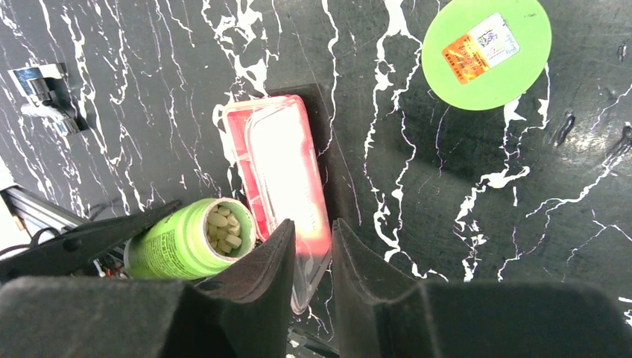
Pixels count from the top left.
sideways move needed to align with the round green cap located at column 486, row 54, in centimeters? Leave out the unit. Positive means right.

7.4

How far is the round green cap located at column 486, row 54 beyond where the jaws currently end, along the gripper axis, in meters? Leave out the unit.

0.045

